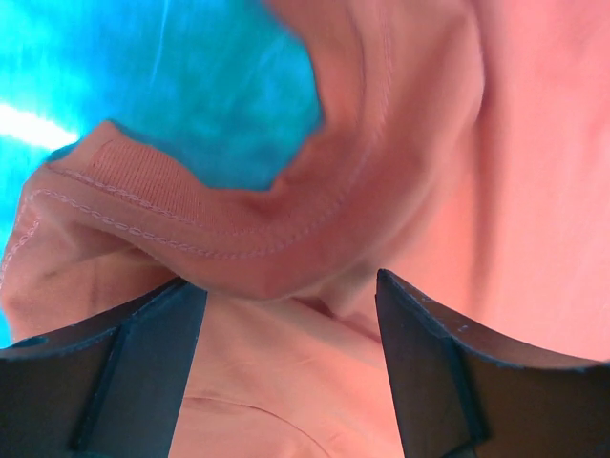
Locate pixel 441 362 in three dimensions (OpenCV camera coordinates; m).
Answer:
(0.029, 0.028, 0.078)

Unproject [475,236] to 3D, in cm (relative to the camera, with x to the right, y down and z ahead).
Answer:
(8.6, 0.4, 18.7)

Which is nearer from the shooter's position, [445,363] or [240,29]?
[445,363]

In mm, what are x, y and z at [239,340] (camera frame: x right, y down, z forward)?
(-27, 46, 155)

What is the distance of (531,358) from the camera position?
6.6 centimetres

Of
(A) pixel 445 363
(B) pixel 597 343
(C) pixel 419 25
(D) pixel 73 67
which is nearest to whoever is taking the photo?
(A) pixel 445 363

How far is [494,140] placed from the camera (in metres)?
0.162

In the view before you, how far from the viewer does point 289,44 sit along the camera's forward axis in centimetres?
11.8

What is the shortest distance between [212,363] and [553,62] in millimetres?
188

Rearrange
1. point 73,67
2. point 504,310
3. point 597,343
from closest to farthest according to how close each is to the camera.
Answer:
point 73,67 < point 504,310 < point 597,343

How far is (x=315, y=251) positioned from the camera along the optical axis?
0.450ft

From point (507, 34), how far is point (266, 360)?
16.2cm

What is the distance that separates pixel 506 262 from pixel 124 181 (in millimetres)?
193

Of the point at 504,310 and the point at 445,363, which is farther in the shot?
the point at 504,310

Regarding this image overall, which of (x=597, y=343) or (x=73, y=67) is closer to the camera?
(x=73, y=67)

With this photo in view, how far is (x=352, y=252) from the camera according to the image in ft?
0.465

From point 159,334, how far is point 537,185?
7.21 inches

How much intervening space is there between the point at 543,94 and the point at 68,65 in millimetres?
178

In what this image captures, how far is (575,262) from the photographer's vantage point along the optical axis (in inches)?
8.90

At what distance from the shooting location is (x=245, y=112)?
124 millimetres

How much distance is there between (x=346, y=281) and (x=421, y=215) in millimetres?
43

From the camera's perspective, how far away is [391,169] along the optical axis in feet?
0.457

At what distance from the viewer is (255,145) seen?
0.130 metres
